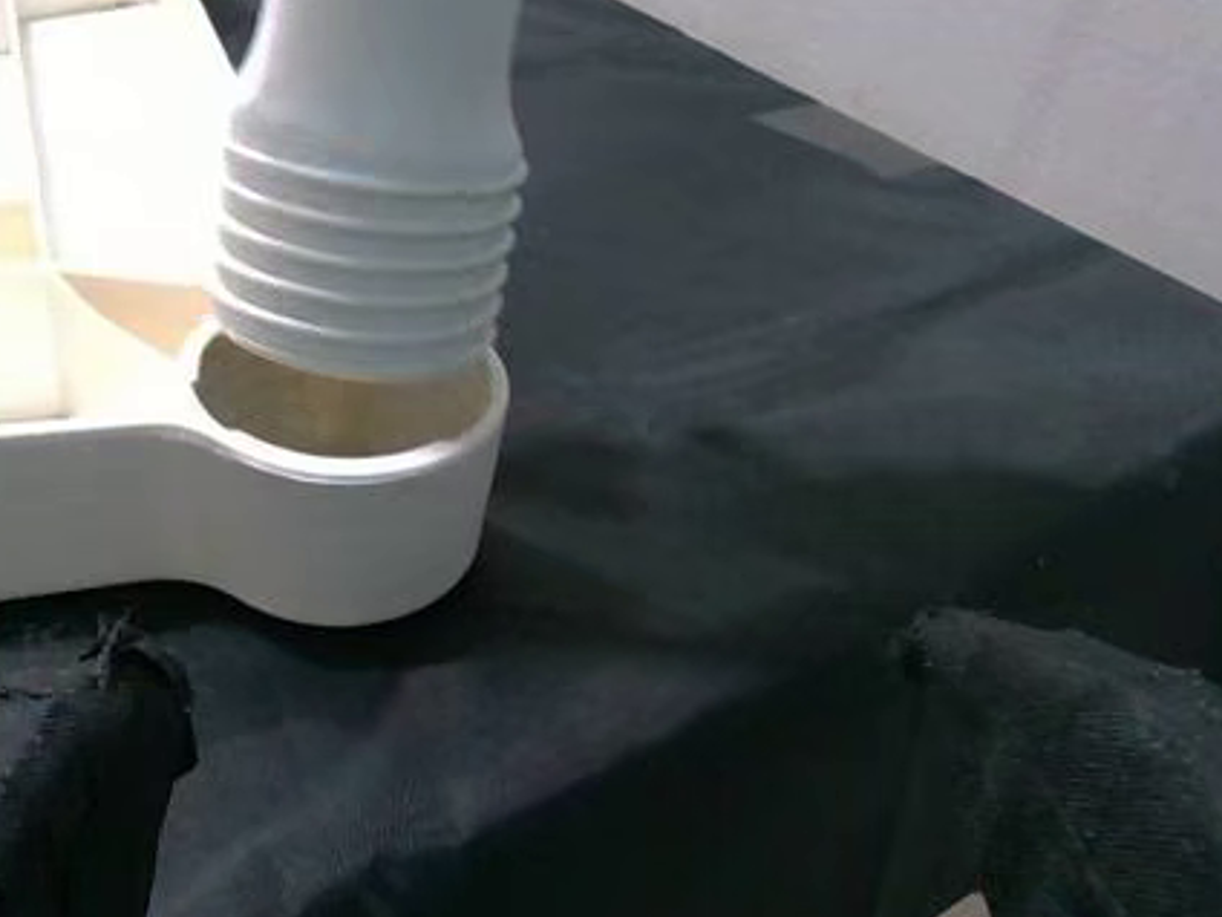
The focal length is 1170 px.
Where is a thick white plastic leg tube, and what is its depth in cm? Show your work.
Position in the image: (373, 160)
Edges: (241, 102), (511, 123)
Apparent size = √((511 - 241)² + (123 - 102)²) = 271 px
Physical size ≈ 3.6 cm
Distance from the camera = focal length × physical size / apparent size = 1170 × 3.6 / 271 = 15.5 cm
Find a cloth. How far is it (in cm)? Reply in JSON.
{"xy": [508, 852], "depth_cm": 16.9}
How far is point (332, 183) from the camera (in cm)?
15.3
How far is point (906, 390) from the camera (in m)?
0.264
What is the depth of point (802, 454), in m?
0.240
